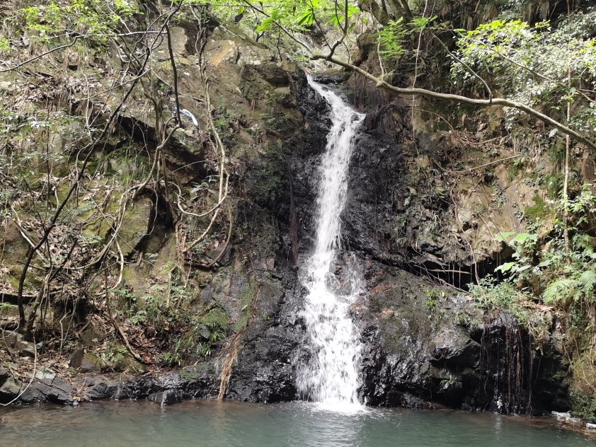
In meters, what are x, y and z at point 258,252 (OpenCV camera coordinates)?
(-0.82, 0.62, 9.00)

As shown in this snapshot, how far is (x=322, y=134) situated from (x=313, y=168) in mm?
1395

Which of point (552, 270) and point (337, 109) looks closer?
point (552, 270)

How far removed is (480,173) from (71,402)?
8835 mm

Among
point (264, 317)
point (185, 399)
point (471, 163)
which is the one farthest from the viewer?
point (471, 163)

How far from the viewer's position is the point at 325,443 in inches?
201

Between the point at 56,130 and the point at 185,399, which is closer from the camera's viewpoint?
the point at 185,399

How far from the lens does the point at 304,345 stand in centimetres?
766

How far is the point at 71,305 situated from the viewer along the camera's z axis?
7.09 meters

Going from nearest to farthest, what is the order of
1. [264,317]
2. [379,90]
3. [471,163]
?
[264,317], [471,163], [379,90]

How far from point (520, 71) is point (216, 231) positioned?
676cm

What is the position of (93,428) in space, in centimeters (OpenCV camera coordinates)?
(-242, 245, 514)

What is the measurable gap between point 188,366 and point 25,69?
6631 mm

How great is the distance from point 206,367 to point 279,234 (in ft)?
11.3

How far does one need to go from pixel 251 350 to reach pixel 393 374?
2468mm

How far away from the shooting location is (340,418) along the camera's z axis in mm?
6215

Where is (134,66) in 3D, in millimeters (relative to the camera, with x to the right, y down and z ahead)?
(-3537, -3407, 9303)

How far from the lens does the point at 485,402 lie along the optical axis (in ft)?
23.3

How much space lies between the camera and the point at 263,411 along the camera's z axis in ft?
20.8

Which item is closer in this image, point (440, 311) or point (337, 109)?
point (440, 311)

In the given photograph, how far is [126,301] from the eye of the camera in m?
7.50

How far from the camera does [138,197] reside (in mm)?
8558

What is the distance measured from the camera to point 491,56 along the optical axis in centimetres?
767
